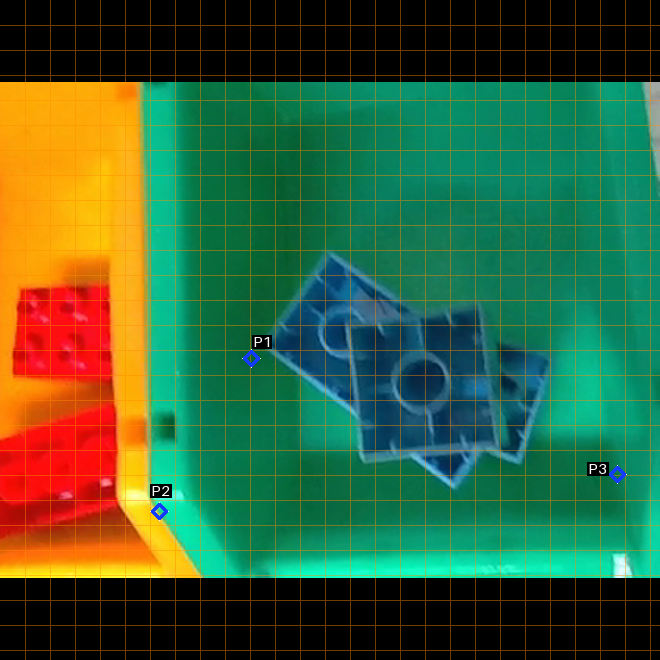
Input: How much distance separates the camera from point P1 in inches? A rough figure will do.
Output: about 8 inches
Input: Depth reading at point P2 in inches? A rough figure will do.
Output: about 7 inches
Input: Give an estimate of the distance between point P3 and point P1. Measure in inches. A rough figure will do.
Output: about 4 inches
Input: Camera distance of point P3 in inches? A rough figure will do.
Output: about 8 inches
